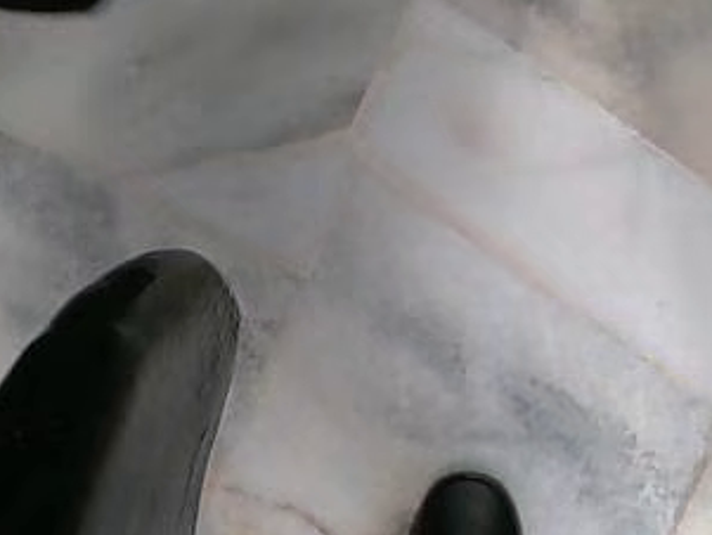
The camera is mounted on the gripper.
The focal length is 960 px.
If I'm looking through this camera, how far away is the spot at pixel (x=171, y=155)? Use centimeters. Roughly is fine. 66
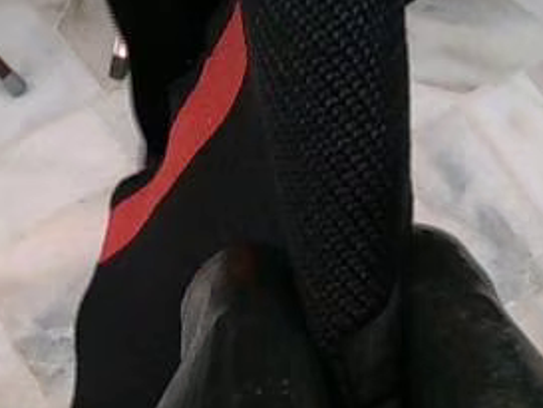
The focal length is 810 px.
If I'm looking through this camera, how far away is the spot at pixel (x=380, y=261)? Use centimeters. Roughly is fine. 7
